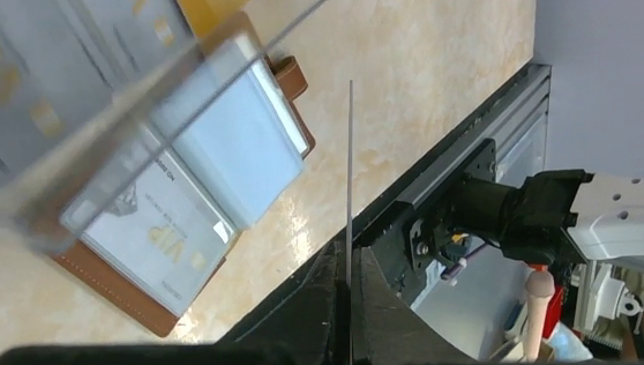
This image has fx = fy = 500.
Question: Estimate how far the pale blue card at (236, 149) lies from the white card at (156, 231) in the physical scene.
A: 0.129 metres
B: 0.030 metres
C: 0.266 metres
D: 0.062 metres
Answer: D: 0.062 metres

Question: What's the distance between the point at (635, 321) and the single card at (349, 165)?
A: 1.338 metres
B: 2.722 metres
C: 0.658 metres
D: 0.324 metres
Answer: A: 1.338 metres

Question: The single card at (349, 165) — depth?
A: 0.392 metres
B: 0.278 metres
Answer: A: 0.392 metres

Question: ok so the pale blue card at (236, 149) and the point at (432, 7), which one is further away from the camera in this shot
A: the pale blue card at (236, 149)
B: the point at (432, 7)
Answer: B: the point at (432, 7)

